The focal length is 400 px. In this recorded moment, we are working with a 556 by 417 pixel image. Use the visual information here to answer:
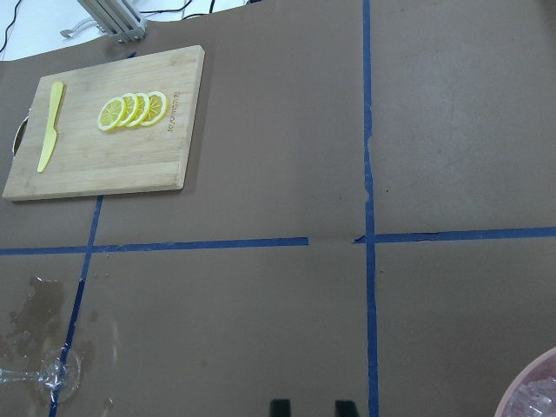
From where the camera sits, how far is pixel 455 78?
1.609ft

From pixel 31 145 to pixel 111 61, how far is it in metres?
0.196

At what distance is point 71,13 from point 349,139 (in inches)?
34.18

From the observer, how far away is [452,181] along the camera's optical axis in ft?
1.471

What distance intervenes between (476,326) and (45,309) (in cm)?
54.7

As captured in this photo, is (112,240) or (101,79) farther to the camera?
(101,79)

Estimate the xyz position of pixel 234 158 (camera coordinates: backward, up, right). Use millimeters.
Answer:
(-551, 67, -62)

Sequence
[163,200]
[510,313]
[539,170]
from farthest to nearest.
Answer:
[163,200] > [539,170] > [510,313]

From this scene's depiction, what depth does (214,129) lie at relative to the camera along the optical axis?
58.0 cm

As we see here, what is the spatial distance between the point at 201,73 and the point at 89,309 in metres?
0.381

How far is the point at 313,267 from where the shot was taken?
0.463 m

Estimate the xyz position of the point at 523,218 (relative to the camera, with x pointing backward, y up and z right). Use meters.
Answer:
(-0.412, -0.012, 0.251)

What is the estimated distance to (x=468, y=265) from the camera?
0.413m

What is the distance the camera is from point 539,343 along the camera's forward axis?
0.370 meters

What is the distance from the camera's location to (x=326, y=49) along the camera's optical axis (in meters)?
0.567

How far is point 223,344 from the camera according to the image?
46.4 centimetres

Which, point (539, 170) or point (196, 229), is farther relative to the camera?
point (196, 229)

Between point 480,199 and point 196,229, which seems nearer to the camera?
point 480,199

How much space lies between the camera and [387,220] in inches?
17.92

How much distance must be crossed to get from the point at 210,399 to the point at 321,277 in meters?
0.183

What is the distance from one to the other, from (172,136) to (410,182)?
33.4 centimetres

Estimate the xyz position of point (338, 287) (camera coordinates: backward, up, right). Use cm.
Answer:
(-44.6, -9.0, 6.6)

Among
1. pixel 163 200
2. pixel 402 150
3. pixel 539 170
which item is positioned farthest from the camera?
pixel 163 200
